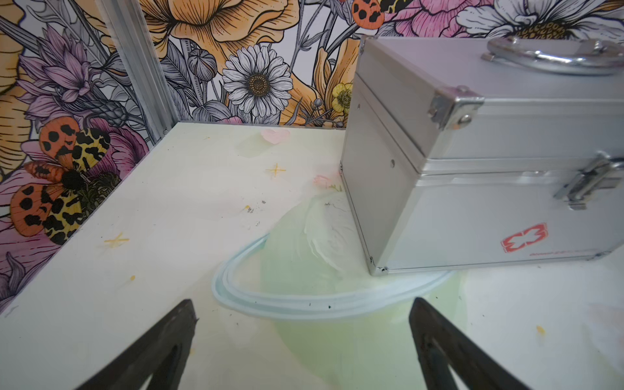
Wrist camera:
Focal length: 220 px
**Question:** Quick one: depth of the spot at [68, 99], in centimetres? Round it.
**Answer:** ~26 centimetres

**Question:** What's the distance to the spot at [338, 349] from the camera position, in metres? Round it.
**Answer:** ~0.17 metres

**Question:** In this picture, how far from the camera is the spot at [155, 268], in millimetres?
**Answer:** ~211 millimetres

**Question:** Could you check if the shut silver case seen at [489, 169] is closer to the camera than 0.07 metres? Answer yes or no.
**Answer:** no

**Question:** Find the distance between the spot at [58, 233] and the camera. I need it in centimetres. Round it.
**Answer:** ~24 centimetres

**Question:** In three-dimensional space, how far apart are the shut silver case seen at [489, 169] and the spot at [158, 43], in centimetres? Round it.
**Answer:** ~48 centimetres

